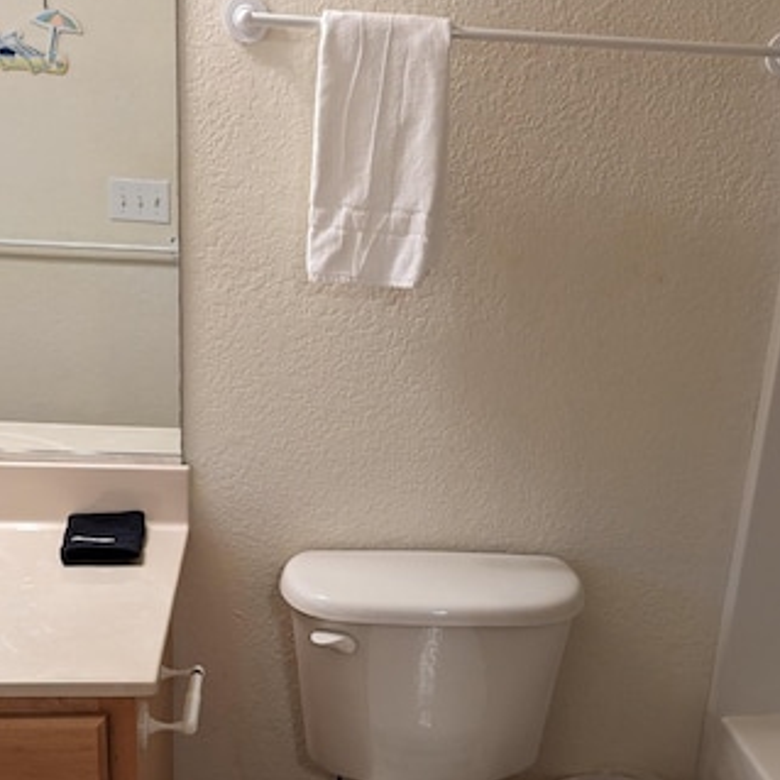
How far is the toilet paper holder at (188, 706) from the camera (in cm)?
156.4
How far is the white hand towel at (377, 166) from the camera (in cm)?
155.7
